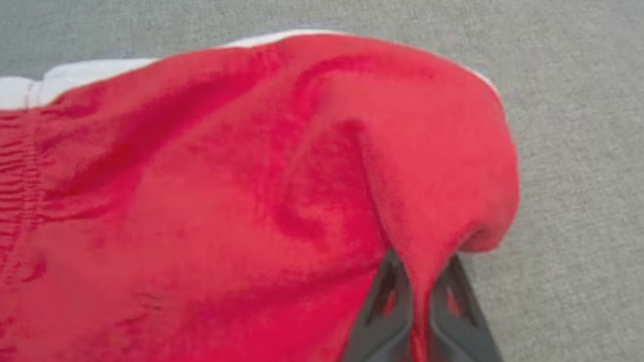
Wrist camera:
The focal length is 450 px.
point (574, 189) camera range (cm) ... 14.4
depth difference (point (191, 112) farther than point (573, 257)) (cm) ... 4.1
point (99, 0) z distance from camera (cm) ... 22.8
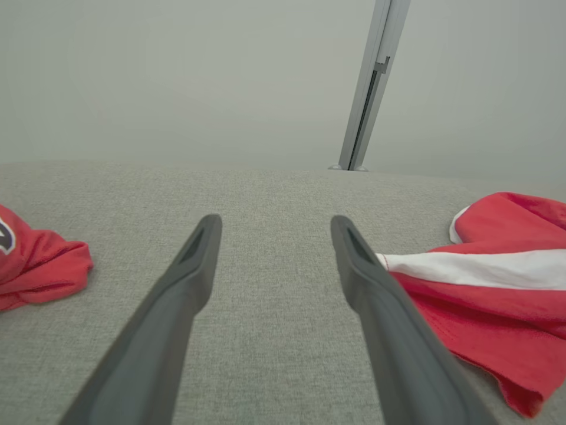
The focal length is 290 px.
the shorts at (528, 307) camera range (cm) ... 19.5
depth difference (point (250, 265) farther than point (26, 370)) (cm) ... 7.9
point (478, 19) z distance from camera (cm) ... 57.6
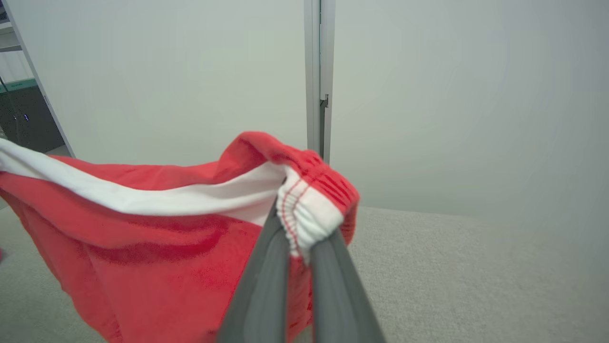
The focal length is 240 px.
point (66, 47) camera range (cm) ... 69.0
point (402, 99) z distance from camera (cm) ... 55.3
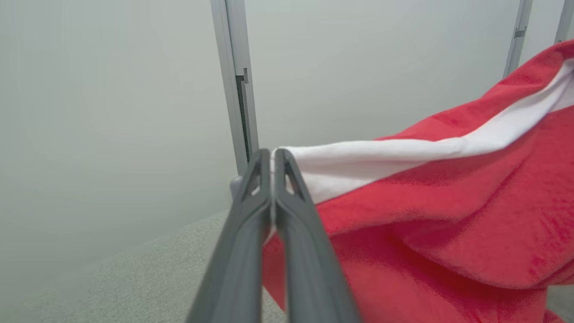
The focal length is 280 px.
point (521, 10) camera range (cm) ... 100.2
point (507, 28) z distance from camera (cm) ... 101.4
